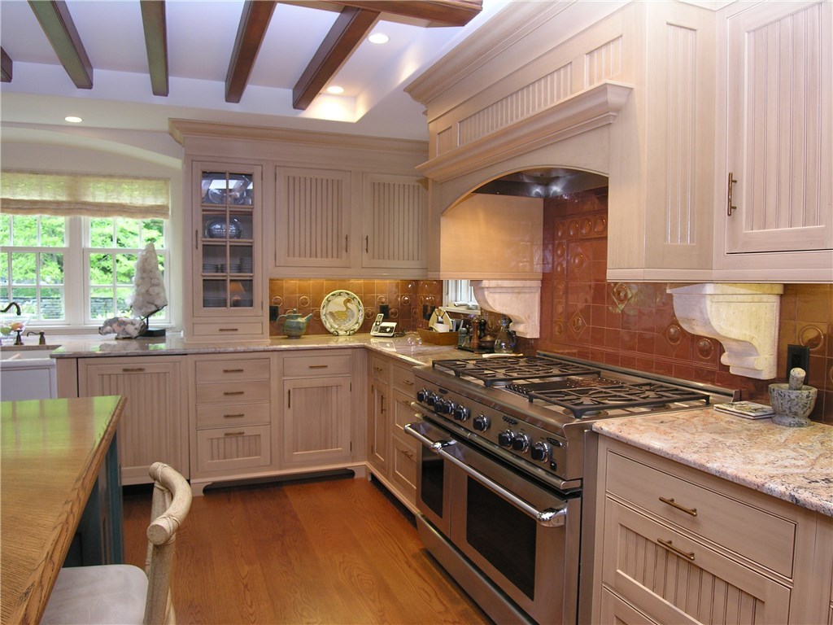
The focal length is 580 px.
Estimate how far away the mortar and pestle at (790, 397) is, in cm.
176.1
